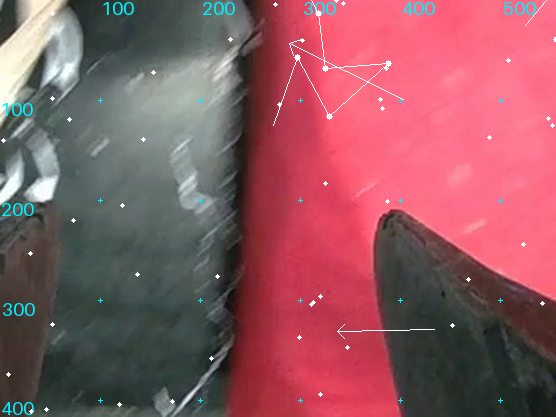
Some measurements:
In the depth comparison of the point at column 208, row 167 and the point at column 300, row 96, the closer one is the point at column 300, row 96.
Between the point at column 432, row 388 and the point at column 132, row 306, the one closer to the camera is the point at column 432, row 388.
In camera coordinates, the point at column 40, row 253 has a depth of 13.7cm.
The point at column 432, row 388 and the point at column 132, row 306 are 17.3cm apart.
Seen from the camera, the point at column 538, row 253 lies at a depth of 23.2cm.
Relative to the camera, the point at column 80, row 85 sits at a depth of 23.2cm.
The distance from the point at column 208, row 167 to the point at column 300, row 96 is 5.4cm.
